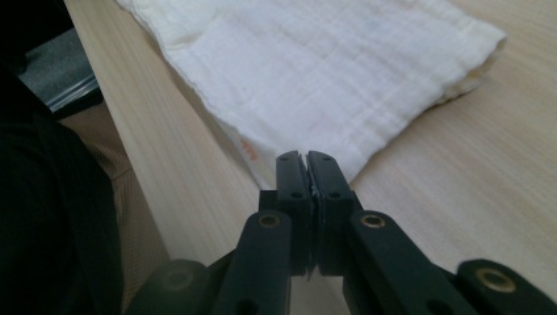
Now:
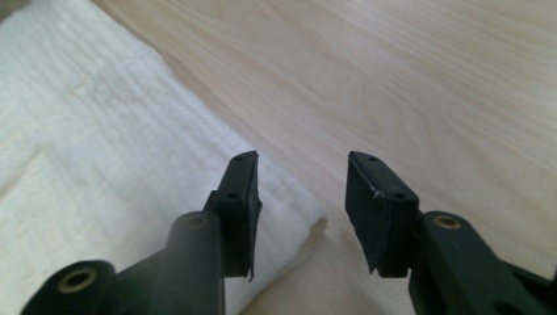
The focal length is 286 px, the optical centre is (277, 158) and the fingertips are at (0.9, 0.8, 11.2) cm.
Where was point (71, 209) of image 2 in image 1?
[254, 53]
